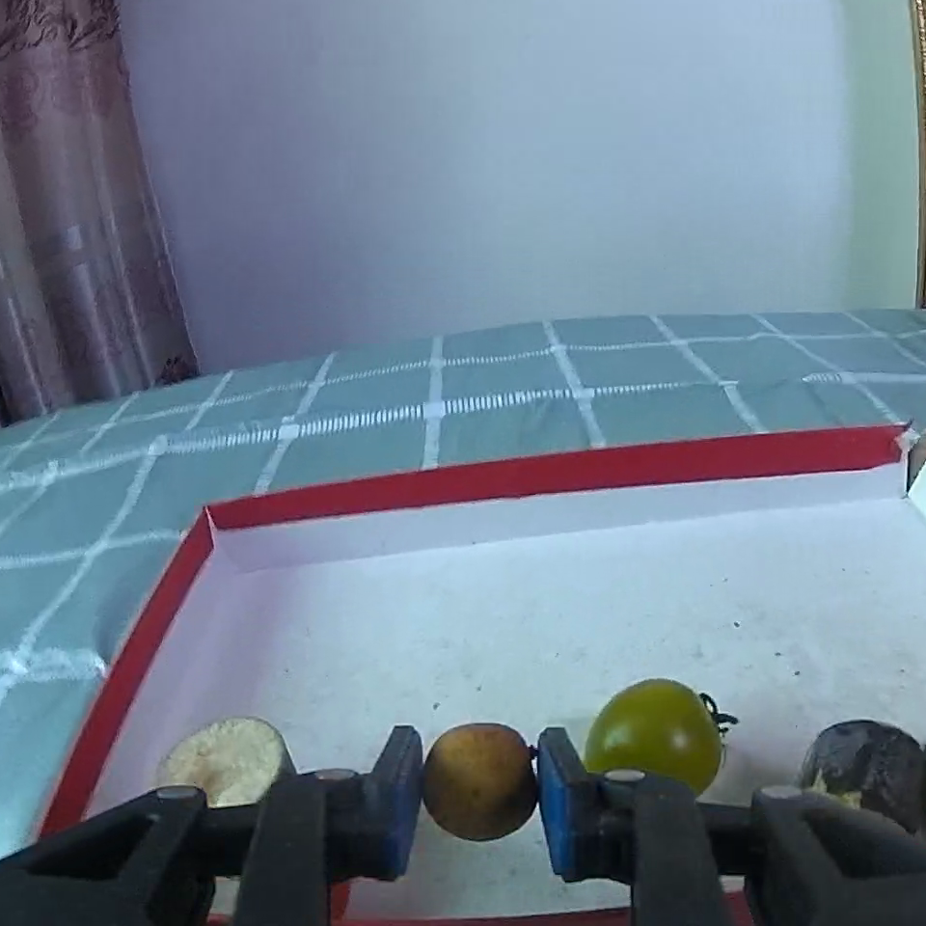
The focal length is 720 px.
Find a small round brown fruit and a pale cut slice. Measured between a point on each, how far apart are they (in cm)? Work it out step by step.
Small round brown fruit: pixel (478, 778), depth ≈ 12.1 cm
Pale cut slice: pixel (226, 755), depth ≈ 16.9 cm
Gap in the image plane ≈ 6.5 cm
Depth gap = 16.9 - 12.1 = 4.8 cm
Total distance = √(gap in the image plane² + depth gap²) = √(6.5² + 4.8²) = 8.1 cm
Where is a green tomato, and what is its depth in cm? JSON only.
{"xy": [651, 737], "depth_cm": 16.8}
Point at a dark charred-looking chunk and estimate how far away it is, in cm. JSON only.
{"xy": [870, 768], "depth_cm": 14.3}
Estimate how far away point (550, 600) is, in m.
0.260
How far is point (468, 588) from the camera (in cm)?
27.1
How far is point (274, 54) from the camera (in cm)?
88.6
